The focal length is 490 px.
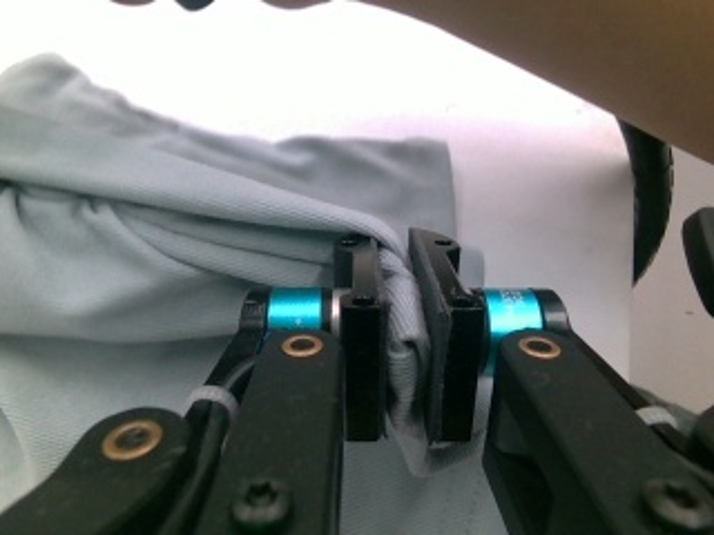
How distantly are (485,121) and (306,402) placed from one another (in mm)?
236

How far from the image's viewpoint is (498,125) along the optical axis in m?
0.26

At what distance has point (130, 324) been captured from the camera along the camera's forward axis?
162 millimetres

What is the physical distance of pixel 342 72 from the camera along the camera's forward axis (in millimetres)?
283

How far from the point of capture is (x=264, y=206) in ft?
0.44

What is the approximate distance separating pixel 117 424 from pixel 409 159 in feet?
0.63

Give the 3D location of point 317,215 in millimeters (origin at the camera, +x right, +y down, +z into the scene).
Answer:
(-10, -14, 130)

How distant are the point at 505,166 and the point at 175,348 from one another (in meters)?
0.18

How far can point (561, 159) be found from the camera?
0.25 metres

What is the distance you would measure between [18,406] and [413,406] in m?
0.13

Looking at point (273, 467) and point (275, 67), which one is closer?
point (273, 467)

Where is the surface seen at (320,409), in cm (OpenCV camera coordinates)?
(-0.5, 1.8, 6.1)

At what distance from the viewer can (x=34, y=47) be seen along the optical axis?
28.5cm

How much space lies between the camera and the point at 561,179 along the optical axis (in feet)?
0.80

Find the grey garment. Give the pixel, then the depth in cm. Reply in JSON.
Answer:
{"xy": [79, 277], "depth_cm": 15.9}

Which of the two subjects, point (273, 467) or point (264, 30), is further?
point (264, 30)

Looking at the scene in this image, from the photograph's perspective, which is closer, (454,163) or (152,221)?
(152,221)

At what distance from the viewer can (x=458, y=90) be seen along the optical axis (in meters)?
0.28
